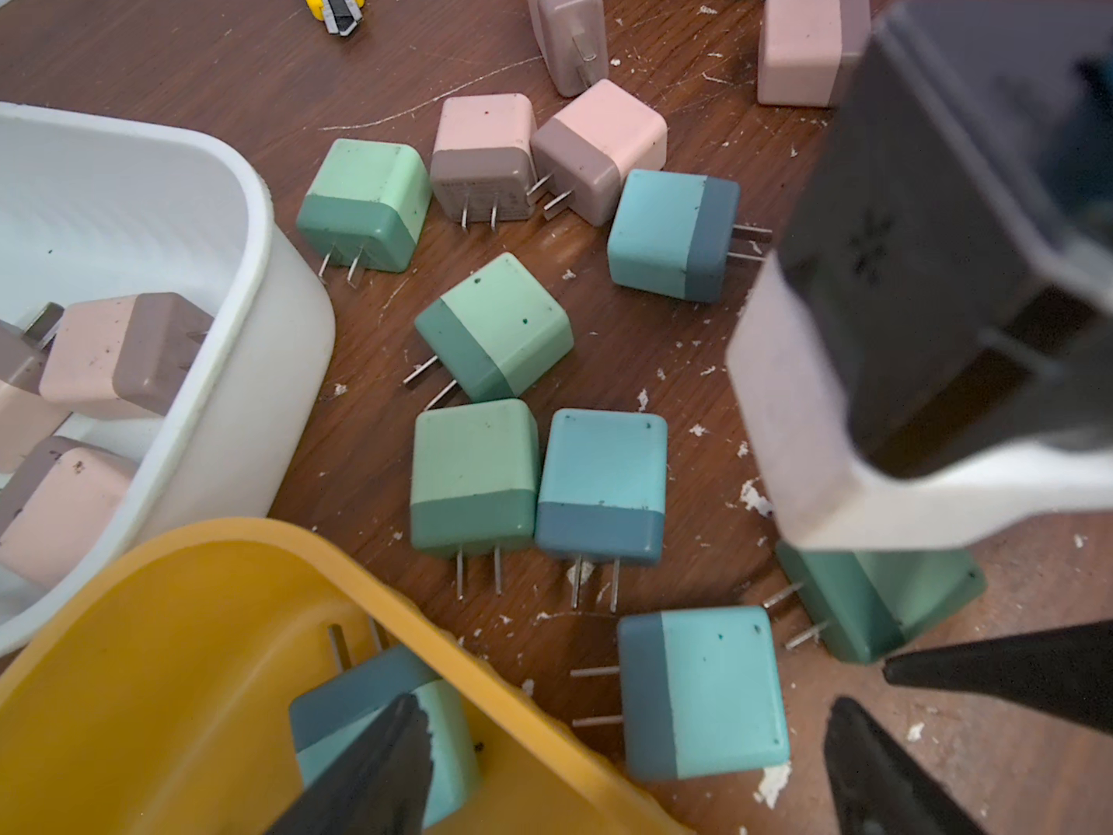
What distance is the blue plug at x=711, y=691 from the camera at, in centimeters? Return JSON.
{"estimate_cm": 14.5}
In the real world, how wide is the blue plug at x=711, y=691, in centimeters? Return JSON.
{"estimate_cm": 4.4}
